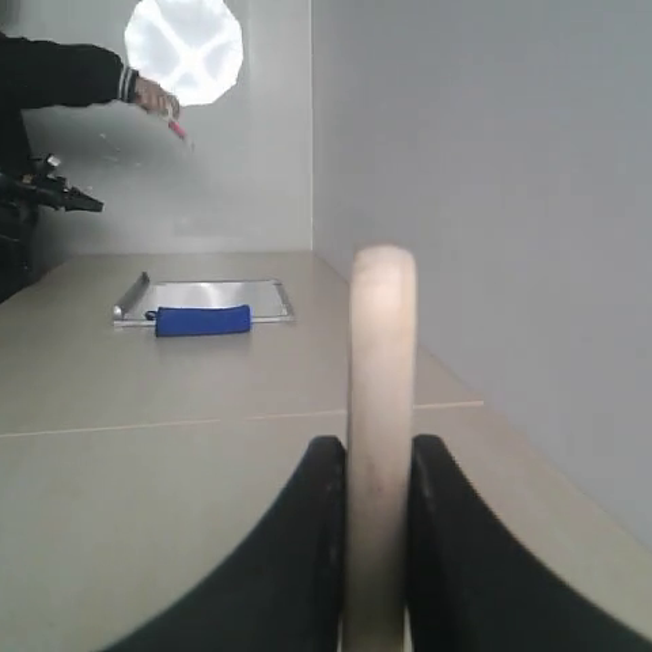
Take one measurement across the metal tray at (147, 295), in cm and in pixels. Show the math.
Physical size ≈ 31.2 cm
Opposite edges: (120, 299), (287, 299)
Size in pixels = 287 - 120 = 167 px
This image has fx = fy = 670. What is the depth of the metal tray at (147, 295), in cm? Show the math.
Depth = focal length * physical size / size in pixels = 670 * 31.2 / 167 = 125.2 cm
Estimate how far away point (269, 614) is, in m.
0.067
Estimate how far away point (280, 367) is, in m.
0.913
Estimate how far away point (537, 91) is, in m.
0.654
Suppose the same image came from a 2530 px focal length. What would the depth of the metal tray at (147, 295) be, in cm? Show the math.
Depth = focal length * physical size / size in pixels = 2530 * 31.2 / 167 = 472.7 cm
